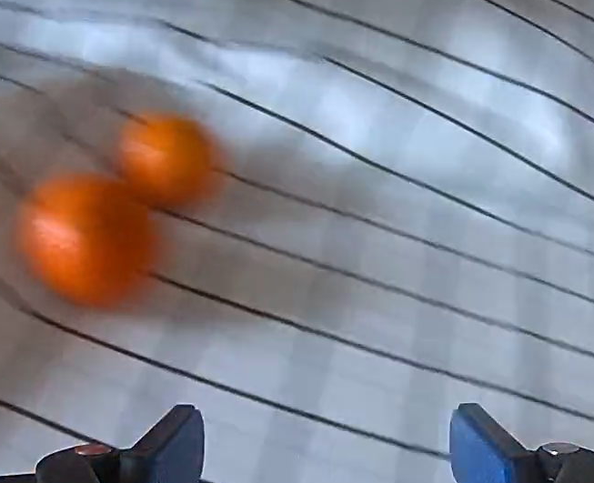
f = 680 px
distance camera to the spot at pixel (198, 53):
336 mm.
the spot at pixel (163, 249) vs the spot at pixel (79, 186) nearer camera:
The spot at pixel (79, 186).
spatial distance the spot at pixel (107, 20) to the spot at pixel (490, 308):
245 mm.
